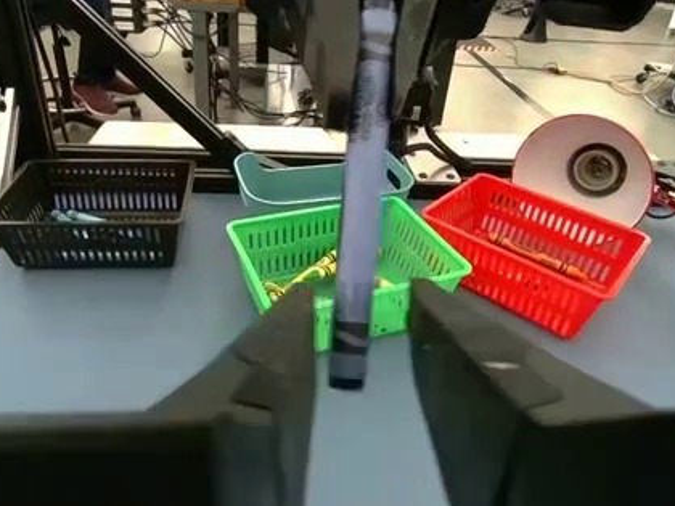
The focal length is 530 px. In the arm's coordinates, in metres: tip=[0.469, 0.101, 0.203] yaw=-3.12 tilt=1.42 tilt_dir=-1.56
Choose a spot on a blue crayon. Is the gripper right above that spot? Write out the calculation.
Blue crayon: at (357, 177)
Going straight down, the gripper lands at: (360, 310)
Offset right in the image ≈ -0.002 m
Offset up in the image ≈ 0.014 m
Image right, in the arm's axes = (cos(yaw), sin(yaw)) = (cos(-3.12), sin(-3.12)) = (-1.000, -0.022)
Image up, in the arm's axes = (-sin(yaw), cos(yaw)) = (0.022, -1.000)
Move = offset right * image right + offset up * image up = -0.002 * (-1.000, -0.022) + 0.014 * (0.022, -1.000) = (0.002, -0.014) m
Goal = tip + move = (0.469, 0.101) + (0.002, -0.014) = (0.471, 0.087) m
Length of the move = sqrt(0.002^2 + (-0.014)^2) = 0.014 m
Lined up (within 0.02 m)? 0.014 < 0.02, so yes
